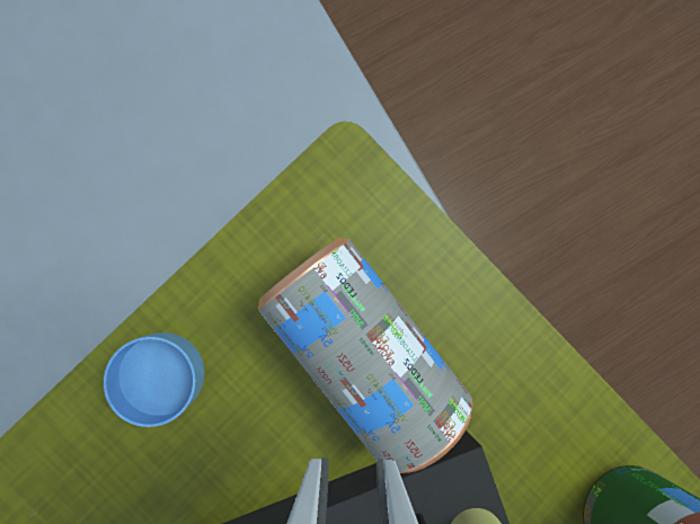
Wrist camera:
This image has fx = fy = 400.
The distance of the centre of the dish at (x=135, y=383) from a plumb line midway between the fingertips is 4.4 in.
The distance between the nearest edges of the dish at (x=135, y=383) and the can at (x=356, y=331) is 2.1 in.
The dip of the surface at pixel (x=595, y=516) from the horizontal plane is 90 deg.
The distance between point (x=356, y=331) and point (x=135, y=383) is 6.0 in.
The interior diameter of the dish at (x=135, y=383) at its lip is 2.0 in.
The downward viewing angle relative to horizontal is 85 deg.
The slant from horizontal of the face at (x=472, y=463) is 0 deg.
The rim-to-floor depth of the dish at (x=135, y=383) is 0.6 in.
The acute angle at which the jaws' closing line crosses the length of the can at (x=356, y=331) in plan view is 52 deg.
